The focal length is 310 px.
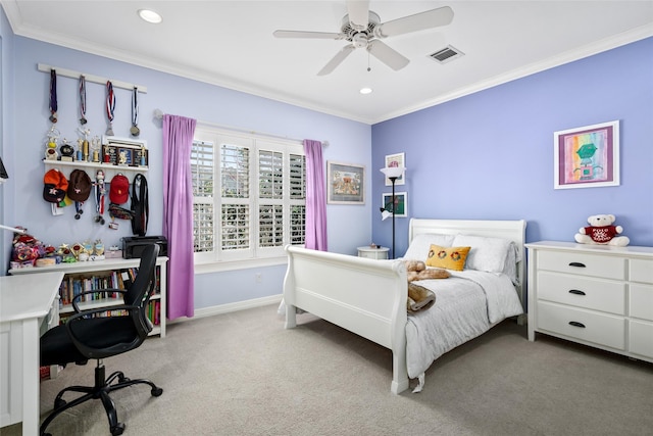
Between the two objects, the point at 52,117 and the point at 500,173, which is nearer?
the point at 52,117

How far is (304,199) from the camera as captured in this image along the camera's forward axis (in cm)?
450

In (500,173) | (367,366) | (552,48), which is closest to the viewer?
(367,366)

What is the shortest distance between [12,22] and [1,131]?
96 centimetres

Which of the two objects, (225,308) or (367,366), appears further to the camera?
(225,308)

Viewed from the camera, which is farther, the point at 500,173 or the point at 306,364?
the point at 500,173

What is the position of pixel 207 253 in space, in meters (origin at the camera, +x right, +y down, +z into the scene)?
(-1.41, 0.42, 3.66)

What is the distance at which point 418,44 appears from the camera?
2881 mm

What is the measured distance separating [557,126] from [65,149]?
4766 millimetres

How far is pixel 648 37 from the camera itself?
266cm

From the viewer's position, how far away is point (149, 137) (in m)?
3.26

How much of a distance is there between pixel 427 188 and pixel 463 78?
149 centimetres

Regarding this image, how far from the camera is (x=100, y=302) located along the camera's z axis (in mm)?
2752

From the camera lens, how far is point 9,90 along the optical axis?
250 centimetres

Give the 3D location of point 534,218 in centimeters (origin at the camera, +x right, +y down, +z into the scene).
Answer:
(227, 0, 337)

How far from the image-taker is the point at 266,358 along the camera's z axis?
8.48 ft

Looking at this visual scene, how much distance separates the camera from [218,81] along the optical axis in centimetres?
366

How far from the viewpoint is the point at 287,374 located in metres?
2.34

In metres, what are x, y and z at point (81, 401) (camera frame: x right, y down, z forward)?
(-1.44, 1.08, 1.81)

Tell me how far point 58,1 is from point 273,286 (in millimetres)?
3421

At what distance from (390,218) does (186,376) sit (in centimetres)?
360

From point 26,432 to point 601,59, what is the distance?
16.0ft

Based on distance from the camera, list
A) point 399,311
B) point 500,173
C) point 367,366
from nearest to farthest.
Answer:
point 399,311 → point 367,366 → point 500,173
